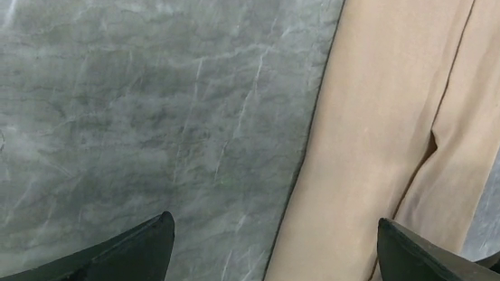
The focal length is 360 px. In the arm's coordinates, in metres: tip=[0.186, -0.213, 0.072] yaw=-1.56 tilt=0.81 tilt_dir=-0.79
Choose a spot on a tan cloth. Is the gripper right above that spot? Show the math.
Tan cloth: at (435, 42)
Where the gripper would land: (211, 182)
Gap right in the image ≈ 0.183 m
Gap up in the image ≈ 0.076 m
Image right, in the arm's axes = (cos(yaw), sin(yaw)) = (cos(-1.56), sin(-1.56)) = (0.011, -1.000)
Image up, in the arm's axes = (-sin(yaw), cos(yaw)) = (1.000, 0.011)
Move = gap right × image right + gap up × image up = 0.183 × (0.011, -1.000) + 0.076 × (1.000, 0.011) = (0.078, -0.182) m
Goal = tip + move = (0.186, -0.213) + (0.078, -0.182) = (0.264, -0.395) m
Length of the move = √(0.078² + (-0.182)²) = 0.198 m
Lined up (within 0.02 m)? 0.198 ≥ 0.02, so no
